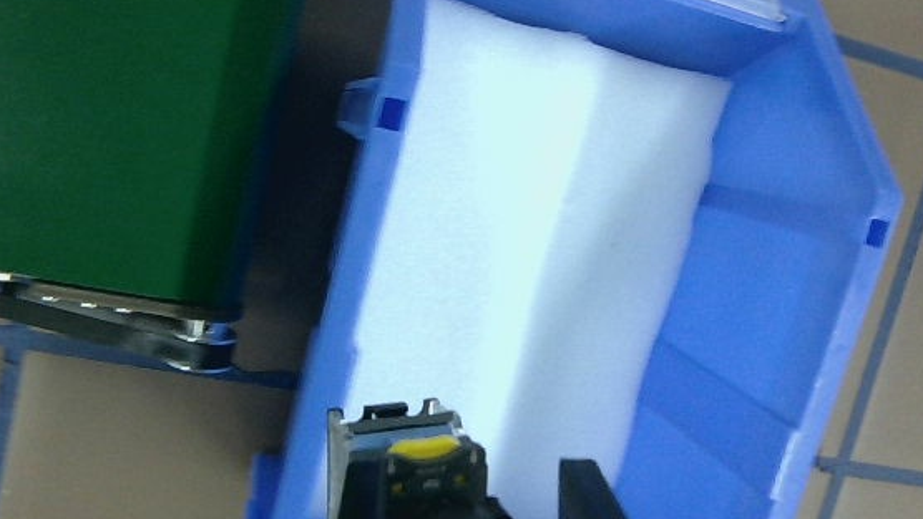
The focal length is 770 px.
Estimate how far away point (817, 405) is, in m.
0.299
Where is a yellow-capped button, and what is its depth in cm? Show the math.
Location: (435, 446)
Edges: (391, 454), (458, 444)
Span in the image = sqrt((458 - 391)**2 + (454 - 444)**2) = 68 px
True span ~ 1.5 cm
Depth = focal length * true span / span in the image = 770 * 1.5 / 68 = 17.0 cm
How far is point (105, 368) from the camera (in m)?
0.385
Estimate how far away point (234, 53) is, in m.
0.302
